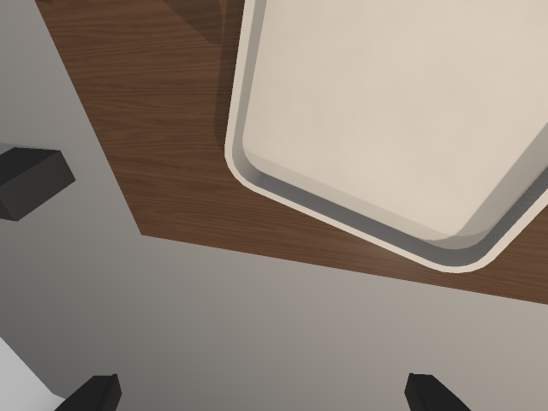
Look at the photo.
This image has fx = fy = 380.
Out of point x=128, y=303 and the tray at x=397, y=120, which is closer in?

The tray at x=397, y=120

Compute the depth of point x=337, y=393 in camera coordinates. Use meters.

2.260 meters

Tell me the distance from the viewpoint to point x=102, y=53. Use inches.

13.6 inches

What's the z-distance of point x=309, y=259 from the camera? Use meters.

0.403 meters

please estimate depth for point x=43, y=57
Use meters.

1.556 meters

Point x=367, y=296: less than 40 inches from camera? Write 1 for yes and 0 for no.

0

